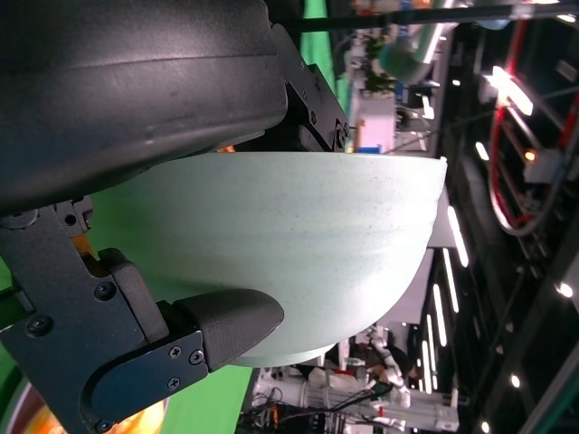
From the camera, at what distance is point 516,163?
15.605 ft

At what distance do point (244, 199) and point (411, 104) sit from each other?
5.859m

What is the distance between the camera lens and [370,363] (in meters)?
2.619

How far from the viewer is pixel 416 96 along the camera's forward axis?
5.357m

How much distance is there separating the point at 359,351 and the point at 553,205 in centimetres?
279.2

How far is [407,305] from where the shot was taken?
5160 mm

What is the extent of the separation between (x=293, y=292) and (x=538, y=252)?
194.88 inches

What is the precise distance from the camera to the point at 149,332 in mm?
71

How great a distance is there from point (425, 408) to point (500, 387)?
3335 mm

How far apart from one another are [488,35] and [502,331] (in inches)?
159.95

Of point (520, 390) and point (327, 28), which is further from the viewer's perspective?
point (520, 390)

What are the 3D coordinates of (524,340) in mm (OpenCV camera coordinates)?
(2791, 1500, 4299)

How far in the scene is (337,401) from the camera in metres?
2.538

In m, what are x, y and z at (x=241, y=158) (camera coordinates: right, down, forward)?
(-0.013, -0.014, 0.082)

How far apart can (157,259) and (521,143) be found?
5.459 metres

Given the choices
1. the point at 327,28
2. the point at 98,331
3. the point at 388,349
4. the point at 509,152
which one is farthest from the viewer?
the point at 509,152

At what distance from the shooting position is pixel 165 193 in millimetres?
87

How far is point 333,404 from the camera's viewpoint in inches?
99.79

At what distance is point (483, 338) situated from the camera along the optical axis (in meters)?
5.276

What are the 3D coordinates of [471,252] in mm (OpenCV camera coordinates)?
(2696, 536, 5434)

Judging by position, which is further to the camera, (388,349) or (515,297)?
(515,297)

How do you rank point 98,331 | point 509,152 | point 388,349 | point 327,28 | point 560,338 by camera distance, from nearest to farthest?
point 98,331 < point 327,28 < point 388,349 < point 560,338 < point 509,152

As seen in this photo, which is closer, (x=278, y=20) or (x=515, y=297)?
(x=278, y=20)
